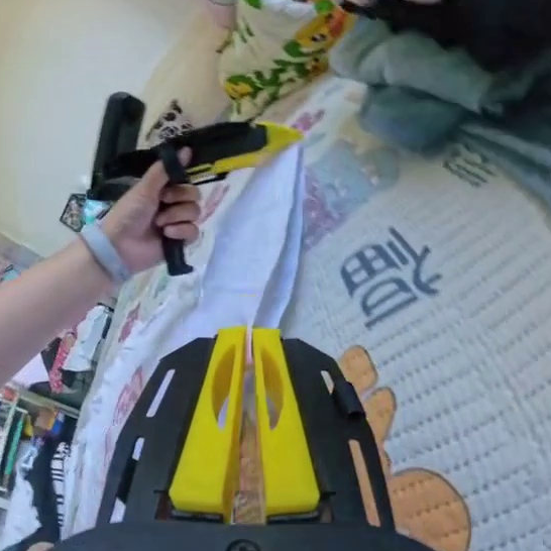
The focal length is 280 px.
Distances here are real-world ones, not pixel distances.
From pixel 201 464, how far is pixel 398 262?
185 mm

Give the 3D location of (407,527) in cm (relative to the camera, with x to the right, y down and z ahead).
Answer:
(6.9, 11.5, 9.3)

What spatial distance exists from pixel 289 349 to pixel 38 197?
2869 mm

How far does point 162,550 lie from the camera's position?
0.106 ft

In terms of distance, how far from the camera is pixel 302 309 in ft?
0.80

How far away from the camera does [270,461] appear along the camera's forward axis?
6.0cm

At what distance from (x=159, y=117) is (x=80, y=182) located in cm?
97.5

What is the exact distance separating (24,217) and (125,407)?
8.910 ft

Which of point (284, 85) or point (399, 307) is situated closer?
point (399, 307)

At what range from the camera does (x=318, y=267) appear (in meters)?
0.26

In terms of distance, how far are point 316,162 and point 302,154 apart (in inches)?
2.01

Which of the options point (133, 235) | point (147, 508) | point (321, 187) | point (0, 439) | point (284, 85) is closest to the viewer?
point (147, 508)

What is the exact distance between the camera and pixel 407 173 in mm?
245

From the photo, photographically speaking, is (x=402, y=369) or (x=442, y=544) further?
(x=402, y=369)

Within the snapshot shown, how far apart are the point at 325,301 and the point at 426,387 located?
10.9 cm

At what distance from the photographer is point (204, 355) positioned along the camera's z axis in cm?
9.7

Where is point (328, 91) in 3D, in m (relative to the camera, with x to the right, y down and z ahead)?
(0.116, -0.387, 0.540)

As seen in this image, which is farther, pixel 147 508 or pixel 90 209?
pixel 90 209

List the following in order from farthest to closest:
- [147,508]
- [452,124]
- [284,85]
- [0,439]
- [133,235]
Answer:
[0,439] → [284,85] → [133,235] → [452,124] → [147,508]

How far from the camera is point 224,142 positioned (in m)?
0.26

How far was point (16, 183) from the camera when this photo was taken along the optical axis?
1812 millimetres

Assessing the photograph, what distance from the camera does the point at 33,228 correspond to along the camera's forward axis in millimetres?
2112

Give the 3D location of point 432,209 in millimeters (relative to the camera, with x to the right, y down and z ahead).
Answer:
(119, -54, 202)
